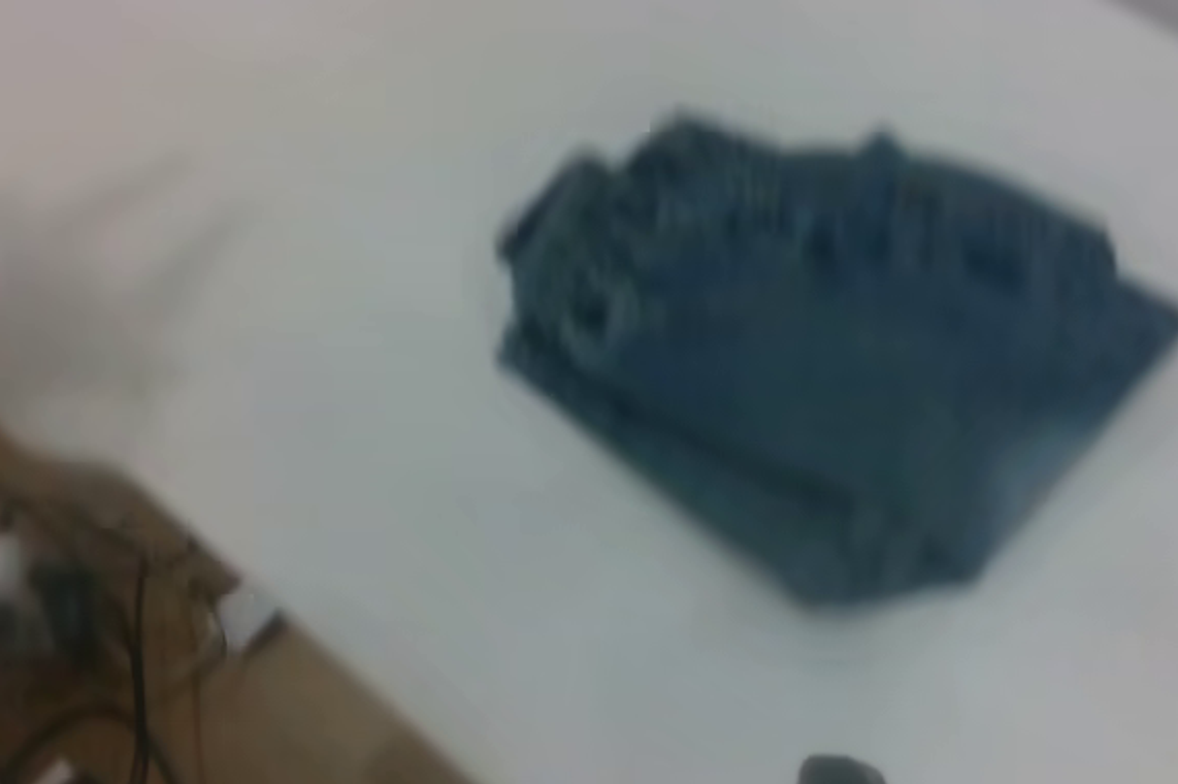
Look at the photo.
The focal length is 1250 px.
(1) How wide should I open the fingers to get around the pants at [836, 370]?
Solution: 26.4 centimetres
